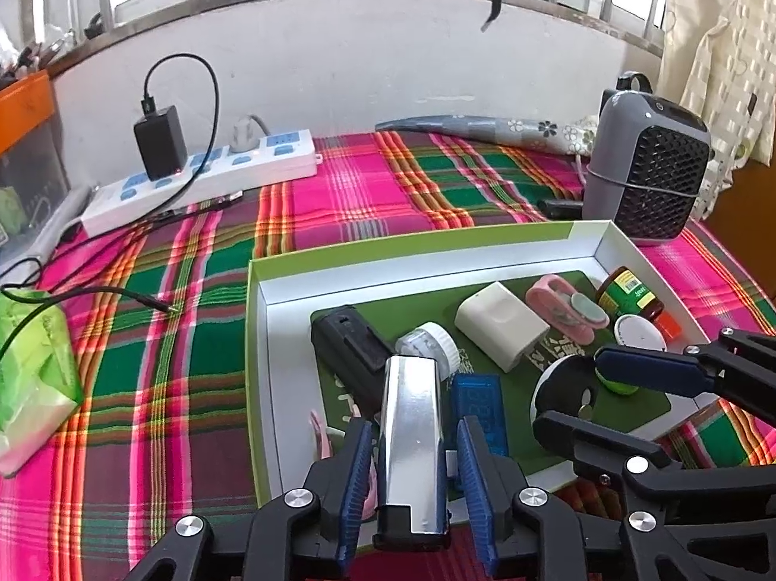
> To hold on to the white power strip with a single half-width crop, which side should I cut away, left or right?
Right
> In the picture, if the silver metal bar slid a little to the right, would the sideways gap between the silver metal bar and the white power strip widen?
Yes
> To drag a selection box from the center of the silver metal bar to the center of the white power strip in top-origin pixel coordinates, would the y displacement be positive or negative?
Negative
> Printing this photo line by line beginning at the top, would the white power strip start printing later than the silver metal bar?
No
